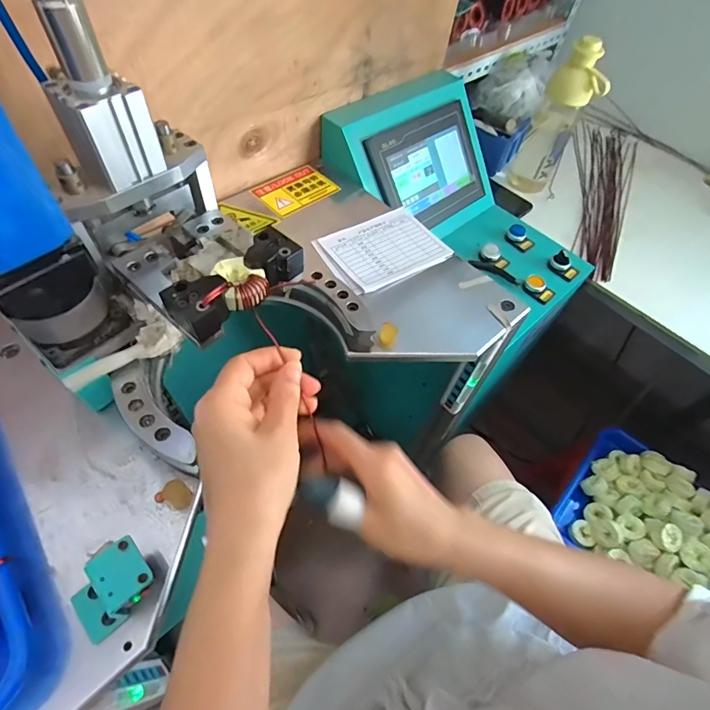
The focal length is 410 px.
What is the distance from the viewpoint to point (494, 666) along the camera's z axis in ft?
1.132

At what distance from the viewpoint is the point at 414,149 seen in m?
0.597

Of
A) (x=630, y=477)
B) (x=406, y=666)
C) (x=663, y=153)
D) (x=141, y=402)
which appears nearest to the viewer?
(x=141, y=402)

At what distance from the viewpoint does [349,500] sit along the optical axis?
0.953ft

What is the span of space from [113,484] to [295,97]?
469 millimetres

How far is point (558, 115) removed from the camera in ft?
2.351

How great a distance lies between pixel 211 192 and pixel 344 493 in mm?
273

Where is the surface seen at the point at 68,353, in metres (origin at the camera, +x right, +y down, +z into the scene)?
(-0.204, -0.001, 0.293)

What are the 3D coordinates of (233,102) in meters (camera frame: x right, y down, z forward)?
(-0.133, -0.277, 0.451)

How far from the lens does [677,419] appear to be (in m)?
1.230

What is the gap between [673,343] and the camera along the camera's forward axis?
635 mm

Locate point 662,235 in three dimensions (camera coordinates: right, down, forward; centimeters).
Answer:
(69.0, -26.9, 92.4)

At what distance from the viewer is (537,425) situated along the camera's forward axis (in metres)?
1.128

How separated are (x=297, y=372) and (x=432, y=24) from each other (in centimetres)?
57.5

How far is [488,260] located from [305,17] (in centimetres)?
38.0

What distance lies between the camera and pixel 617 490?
2.204 ft

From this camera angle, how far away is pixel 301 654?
481 mm

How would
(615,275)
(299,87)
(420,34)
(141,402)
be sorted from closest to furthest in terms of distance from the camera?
1. (141,402)
2. (299,87)
3. (420,34)
4. (615,275)

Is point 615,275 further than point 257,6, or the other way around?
point 615,275

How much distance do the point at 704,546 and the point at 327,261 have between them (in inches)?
25.82

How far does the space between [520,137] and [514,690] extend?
82.7 cm

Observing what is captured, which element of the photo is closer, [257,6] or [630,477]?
[257,6]

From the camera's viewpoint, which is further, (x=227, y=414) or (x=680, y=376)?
(x=680, y=376)
